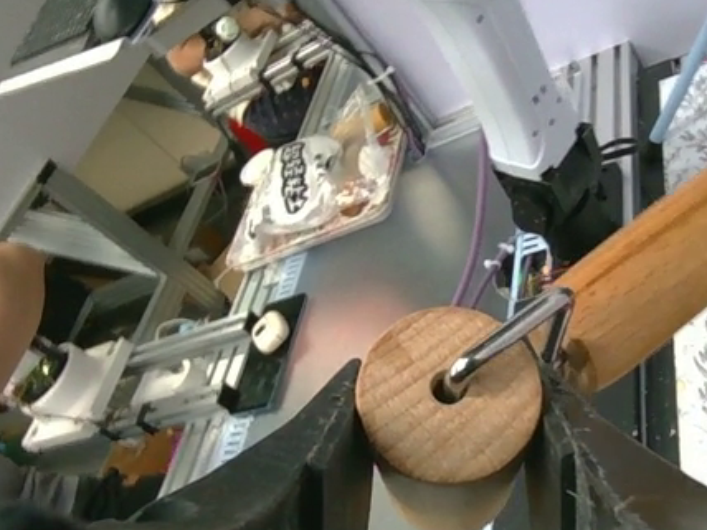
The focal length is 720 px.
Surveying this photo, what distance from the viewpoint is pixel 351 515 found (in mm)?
107

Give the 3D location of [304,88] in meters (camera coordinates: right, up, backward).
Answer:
(-0.093, 0.358, -1.488)

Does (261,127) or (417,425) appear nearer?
(417,425)

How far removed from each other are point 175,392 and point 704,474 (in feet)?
2.243

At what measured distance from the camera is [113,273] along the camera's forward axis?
275.6 centimetres

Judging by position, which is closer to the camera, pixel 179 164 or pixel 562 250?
pixel 562 250

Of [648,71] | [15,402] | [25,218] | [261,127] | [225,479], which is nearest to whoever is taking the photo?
[225,479]

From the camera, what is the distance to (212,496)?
3.12 inches

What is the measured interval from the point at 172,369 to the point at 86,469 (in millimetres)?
178

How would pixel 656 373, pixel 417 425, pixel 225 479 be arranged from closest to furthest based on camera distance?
pixel 225 479 → pixel 417 425 → pixel 656 373

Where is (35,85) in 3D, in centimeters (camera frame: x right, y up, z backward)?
(-38.3, 22.0, -93.8)

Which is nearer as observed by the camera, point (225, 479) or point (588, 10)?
point (225, 479)

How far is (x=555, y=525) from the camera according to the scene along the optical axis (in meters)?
0.094

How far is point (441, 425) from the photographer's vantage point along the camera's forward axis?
108 millimetres

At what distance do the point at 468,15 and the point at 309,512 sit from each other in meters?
0.422

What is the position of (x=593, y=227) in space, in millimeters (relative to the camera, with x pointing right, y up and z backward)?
(218, 35, -627)

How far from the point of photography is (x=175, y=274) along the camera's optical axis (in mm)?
2376

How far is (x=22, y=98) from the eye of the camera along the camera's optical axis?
2.291m

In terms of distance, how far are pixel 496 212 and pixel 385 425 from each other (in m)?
0.708

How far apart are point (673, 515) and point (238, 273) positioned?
1.054 m

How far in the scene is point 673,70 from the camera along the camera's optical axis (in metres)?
0.773

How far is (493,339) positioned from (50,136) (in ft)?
8.070

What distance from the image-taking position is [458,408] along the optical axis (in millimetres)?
109
